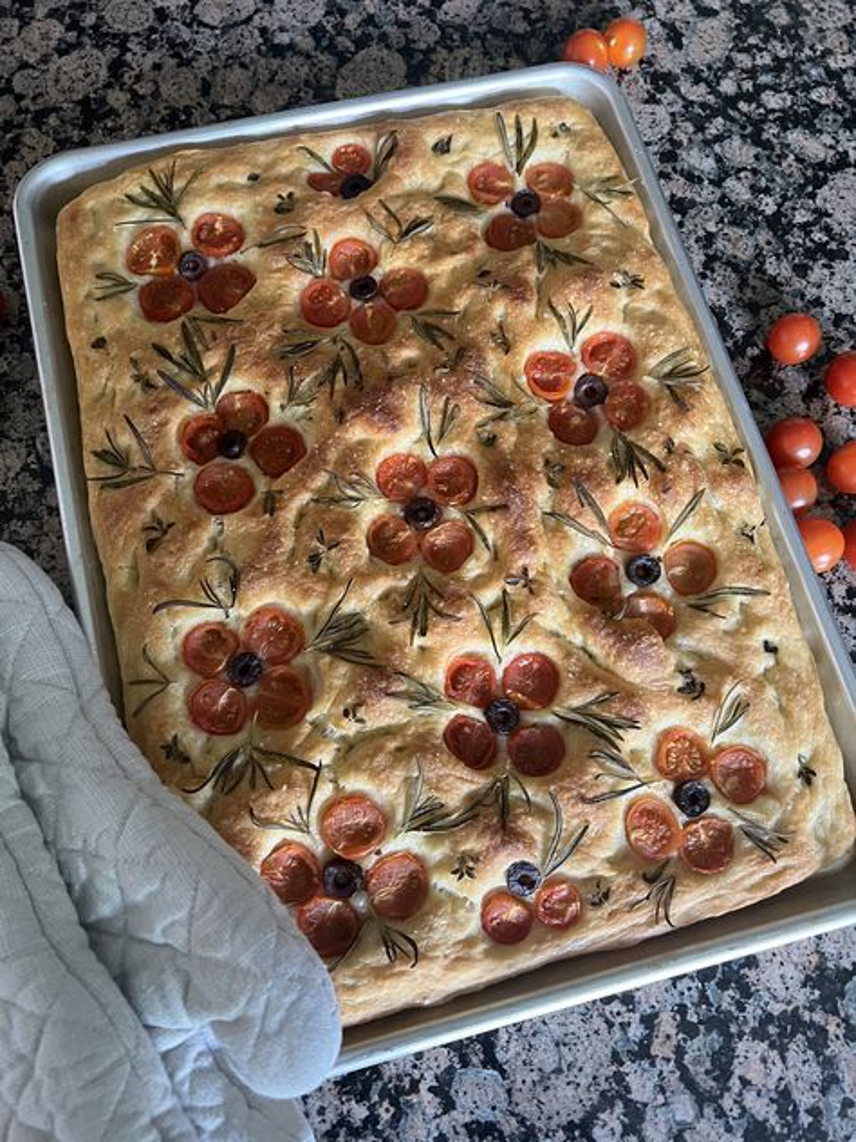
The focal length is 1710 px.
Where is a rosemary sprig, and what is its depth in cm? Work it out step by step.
Pixel: (210, 591)
Edges: (152, 613), (239, 577)
Size in pixels = √((239 − 152)² + (613 − 577)²) = 94 px
Physical size ≈ 4.5 cm
Depth = focal length × physical size ÷ size in pixels = 1710 × 4.5 ÷ 94 = 81.9 cm
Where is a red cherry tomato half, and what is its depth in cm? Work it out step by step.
Pixel: (291, 871)
Edges: (277, 846), (309, 898)
Size in pixels = √((309 − 277)² + (898 − 846)²) = 61 px
Physical size ≈ 2.9 cm
Depth = focal length × physical size ÷ size in pixels = 1710 × 2.9 ÷ 61 = 81.3 cm
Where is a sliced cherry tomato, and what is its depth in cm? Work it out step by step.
Pixel: (398, 886)
Edges: (389, 918), (405, 853)
Size in pixels = √((405 − 389)² + (918 − 853)²) = 67 px
Physical size ≈ 3.1 cm
Depth = focal length × physical size ÷ size in pixels = 1710 × 3.1 ÷ 67 = 79.1 cm
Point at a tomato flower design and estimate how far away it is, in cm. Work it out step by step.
Pixel: (345, 877)
Edges: (280, 898), (412, 853)
Size in pixels = √((412 − 280)² + (898 − 853)²) = 139 px
Physical size ≈ 6.5 cm
Depth = focal length × physical size ÷ size in pixels = 1710 × 6.5 ÷ 139 = 80.0 cm
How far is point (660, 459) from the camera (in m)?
0.859
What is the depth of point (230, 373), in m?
0.861
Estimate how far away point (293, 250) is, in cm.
88.3
